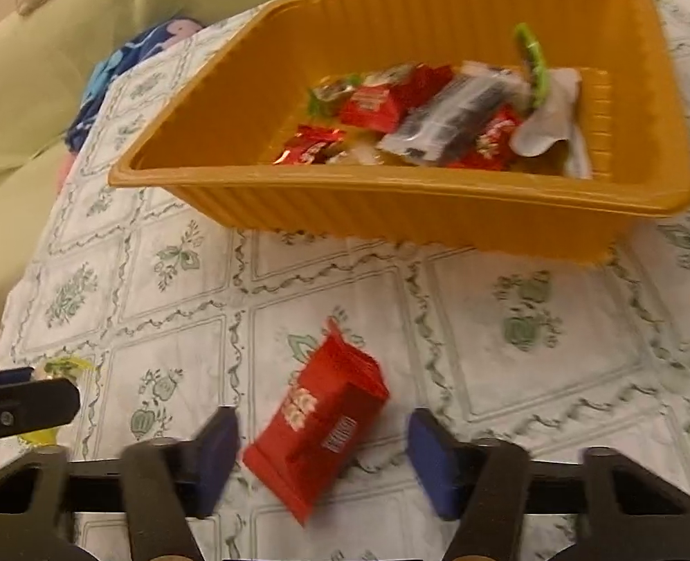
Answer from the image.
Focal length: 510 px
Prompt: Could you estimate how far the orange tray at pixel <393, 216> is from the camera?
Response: About 22.2 cm

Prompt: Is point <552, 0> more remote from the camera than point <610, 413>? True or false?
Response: True

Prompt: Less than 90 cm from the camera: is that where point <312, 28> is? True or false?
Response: True

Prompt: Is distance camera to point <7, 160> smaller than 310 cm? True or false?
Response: True

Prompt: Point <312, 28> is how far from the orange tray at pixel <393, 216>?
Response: About 20.9 cm

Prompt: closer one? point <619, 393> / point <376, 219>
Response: Point <619, 393>

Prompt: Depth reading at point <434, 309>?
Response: About 21.6 cm

